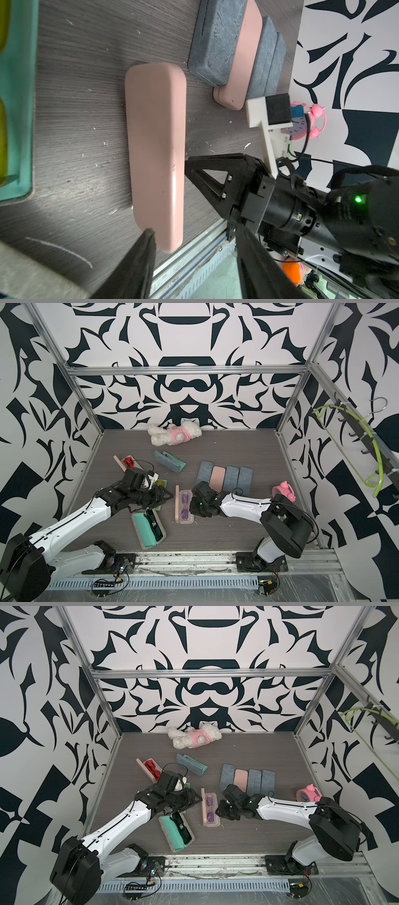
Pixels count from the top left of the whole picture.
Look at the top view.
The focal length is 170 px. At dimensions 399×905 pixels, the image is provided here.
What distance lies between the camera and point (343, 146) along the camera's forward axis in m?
0.59

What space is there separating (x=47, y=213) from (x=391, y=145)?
809mm

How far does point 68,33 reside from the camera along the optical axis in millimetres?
128

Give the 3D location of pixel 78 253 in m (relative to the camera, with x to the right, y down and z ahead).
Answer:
(-0.125, 0.101, 0.172)

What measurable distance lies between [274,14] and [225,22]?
0.889 ft

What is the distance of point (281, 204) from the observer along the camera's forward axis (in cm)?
18.4

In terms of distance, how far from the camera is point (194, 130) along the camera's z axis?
0.882ft

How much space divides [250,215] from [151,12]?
0.22 metres

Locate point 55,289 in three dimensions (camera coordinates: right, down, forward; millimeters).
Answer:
(-97, 88, 111)

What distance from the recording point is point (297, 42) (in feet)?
2.02

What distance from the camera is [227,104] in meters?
0.28

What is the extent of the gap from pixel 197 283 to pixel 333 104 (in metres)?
0.66

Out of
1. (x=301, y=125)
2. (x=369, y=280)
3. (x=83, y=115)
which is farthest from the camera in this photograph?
(x=301, y=125)

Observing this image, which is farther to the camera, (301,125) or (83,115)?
(301,125)

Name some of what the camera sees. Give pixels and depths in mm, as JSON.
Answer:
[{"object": "green light", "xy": [359, 199], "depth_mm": 136}]

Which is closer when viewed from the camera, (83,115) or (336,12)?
(83,115)

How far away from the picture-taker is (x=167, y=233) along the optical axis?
0.16 metres

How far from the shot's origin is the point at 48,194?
0.14 metres
